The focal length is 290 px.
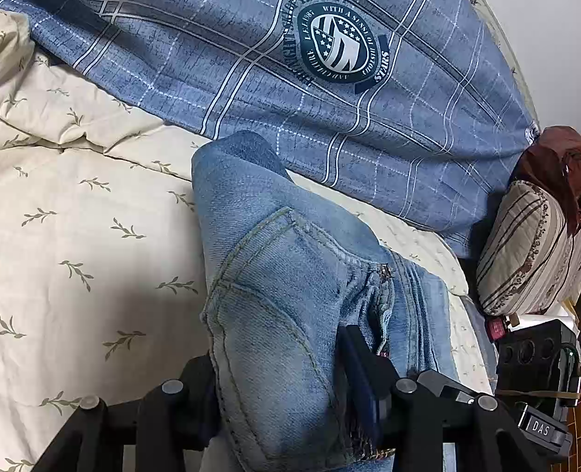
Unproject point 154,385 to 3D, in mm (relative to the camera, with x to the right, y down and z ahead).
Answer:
(-75, 81, 127)

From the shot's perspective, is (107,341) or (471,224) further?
(471,224)

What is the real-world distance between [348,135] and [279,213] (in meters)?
0.265

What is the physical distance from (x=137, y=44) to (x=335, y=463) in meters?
0.340

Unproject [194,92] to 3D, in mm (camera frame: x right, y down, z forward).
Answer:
(-99, -153, 259)

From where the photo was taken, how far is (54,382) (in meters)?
0.092

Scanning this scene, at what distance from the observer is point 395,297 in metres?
0.177

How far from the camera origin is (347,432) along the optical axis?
88mm

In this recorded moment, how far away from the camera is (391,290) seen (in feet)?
0.531

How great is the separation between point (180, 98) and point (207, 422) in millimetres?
286

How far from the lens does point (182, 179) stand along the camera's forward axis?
0.233 meters

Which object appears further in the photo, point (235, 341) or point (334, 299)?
point (334, 299)

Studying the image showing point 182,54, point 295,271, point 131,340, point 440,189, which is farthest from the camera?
point 440,189

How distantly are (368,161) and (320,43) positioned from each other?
0.586ft

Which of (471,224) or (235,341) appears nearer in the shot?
(235,341)

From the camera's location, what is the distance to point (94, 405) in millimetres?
59

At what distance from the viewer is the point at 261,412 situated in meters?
0.078

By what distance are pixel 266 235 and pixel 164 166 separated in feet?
0.526

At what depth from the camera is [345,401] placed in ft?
0.309

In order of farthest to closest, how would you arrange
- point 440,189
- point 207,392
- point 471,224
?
1. point 471,224
2. point 440,189
3. point 207,392

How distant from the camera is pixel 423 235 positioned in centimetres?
48.4

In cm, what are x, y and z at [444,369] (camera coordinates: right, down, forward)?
(11.2, 9.4, 16.7)

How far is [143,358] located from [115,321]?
0.027 m
